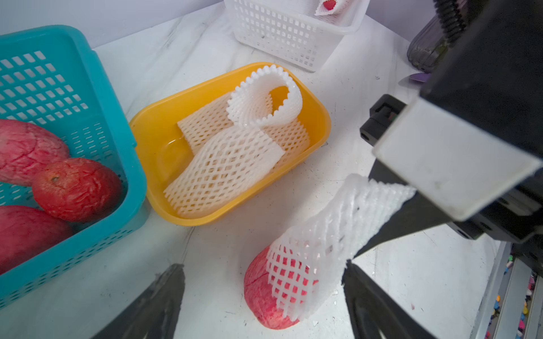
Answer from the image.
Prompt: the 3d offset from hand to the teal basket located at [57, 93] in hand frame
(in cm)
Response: left: 28.5 cm, then up: 5.5 cm, then forward: 21.1 cm

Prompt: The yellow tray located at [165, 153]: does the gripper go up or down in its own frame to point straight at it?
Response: down

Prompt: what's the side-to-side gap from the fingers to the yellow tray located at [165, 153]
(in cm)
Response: left: 14.9 cm

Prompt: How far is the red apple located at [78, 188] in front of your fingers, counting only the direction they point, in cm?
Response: 10.2 cm

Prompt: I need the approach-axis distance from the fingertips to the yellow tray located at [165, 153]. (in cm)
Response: 19.6 cm

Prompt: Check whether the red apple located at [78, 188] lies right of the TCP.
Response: nope

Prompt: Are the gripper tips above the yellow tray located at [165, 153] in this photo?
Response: nope

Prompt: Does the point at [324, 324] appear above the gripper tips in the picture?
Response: nope

